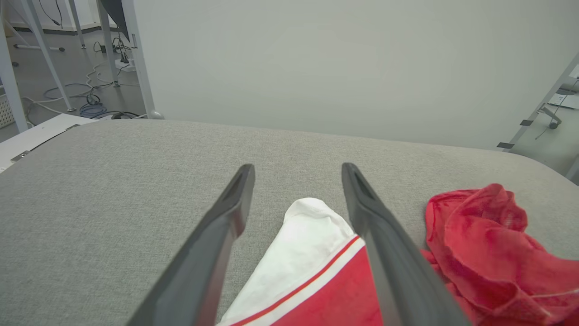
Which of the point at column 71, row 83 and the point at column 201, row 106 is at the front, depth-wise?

That's the point at column 201, row 106.

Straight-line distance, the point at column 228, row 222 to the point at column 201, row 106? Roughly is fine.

My estimate is 26 inches.

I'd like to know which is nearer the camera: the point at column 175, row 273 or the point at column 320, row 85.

the point at column 175, row 273

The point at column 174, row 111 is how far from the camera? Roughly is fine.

Close to 26 inches.

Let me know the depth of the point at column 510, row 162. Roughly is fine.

About 18 inches.

